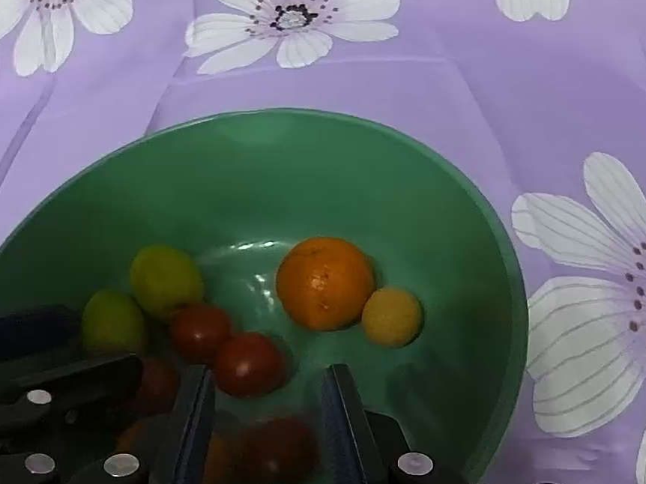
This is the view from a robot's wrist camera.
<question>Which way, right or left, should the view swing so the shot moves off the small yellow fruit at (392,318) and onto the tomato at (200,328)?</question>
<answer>left</answer>
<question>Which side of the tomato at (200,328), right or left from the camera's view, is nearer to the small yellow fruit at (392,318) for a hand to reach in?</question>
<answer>right</answer>
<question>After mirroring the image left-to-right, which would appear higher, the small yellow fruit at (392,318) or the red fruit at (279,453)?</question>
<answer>the small yellow fruit</answer>
